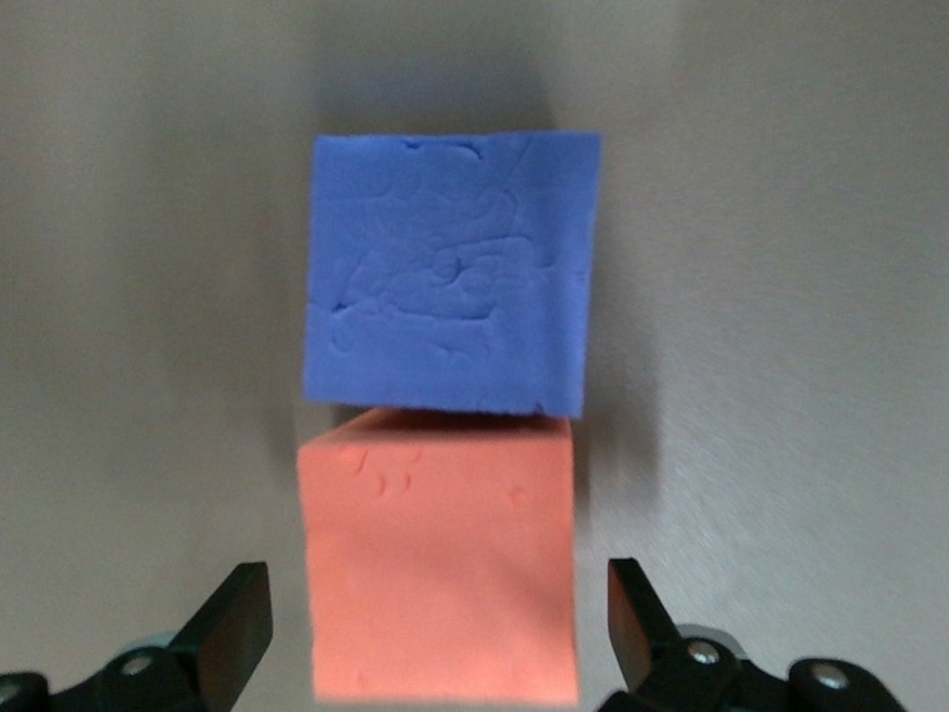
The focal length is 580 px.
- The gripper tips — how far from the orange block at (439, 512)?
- about 5.1 cm
